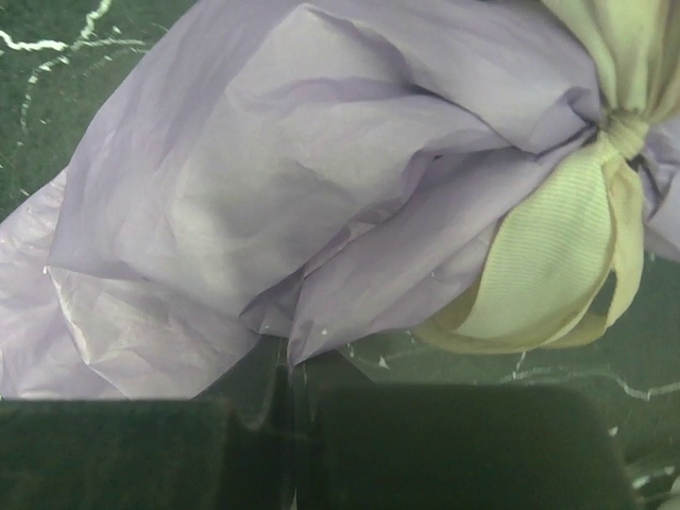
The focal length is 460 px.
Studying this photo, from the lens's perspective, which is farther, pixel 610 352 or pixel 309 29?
pixel 610 352

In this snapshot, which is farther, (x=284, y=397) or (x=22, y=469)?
(x=284, y=397)

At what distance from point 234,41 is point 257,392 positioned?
0.071m

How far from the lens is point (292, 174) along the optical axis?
9.1cm

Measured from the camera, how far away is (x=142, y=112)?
0.101 meters

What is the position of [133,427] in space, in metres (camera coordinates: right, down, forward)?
(-0.015, 0.012, 0.031)

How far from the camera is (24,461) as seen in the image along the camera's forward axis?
0.029 m

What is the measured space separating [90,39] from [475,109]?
0.114 meters

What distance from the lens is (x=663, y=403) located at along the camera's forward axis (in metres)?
0.175

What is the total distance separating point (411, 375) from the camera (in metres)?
0.168

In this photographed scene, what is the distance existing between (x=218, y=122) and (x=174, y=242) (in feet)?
0.092

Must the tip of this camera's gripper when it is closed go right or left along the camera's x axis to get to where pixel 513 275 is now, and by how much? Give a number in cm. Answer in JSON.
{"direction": "right", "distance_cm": 5.6}

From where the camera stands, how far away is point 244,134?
0.091 m

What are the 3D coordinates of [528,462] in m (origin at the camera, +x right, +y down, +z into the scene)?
(0.013, 0.014, 0.032)

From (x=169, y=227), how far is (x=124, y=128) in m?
0.027

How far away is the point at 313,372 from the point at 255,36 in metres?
0.068

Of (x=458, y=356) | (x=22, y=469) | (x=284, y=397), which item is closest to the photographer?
(x=22, y=469)

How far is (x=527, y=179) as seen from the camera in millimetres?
93

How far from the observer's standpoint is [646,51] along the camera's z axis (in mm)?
89

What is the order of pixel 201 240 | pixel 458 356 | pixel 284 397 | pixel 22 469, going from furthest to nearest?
1. pixel 458 356
2. pixel 201 240
3. pixel 284 397
4. pixel 22 469

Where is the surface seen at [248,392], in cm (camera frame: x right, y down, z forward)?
(-1.6, 2.4, 7.9)

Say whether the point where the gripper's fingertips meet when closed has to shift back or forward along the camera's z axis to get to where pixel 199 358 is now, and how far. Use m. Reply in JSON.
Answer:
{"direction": "back", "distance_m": 0.024}

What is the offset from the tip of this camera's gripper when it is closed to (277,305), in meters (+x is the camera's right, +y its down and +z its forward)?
(0.006, -0.007, -0.037)

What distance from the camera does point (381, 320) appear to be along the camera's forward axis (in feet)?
0.320

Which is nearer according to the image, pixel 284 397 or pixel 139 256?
pixel 284 397

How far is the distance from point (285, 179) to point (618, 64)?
0.067m

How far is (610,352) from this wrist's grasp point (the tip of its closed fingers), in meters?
0.118
